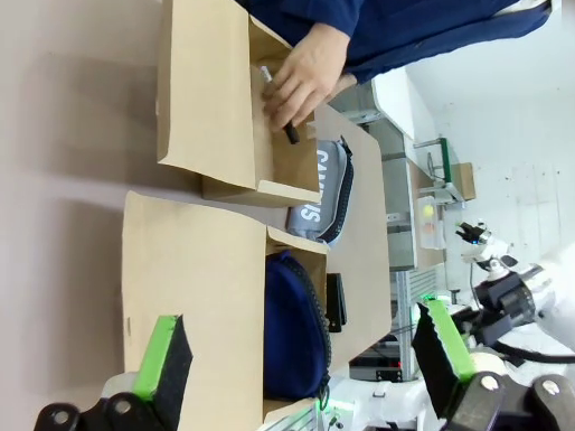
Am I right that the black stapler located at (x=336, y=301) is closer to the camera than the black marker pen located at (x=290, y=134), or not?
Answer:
no
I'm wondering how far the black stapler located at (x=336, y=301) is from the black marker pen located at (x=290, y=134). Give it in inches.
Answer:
approx. 14.2 inches
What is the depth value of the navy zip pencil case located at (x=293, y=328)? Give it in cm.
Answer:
approx. 55.4 centimeters
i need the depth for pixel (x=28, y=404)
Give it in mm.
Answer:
approx. 280 millimeters
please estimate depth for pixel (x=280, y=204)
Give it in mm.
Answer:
approx. 615 millimeters
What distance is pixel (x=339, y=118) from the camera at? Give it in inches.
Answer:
approx. 38.0 inches
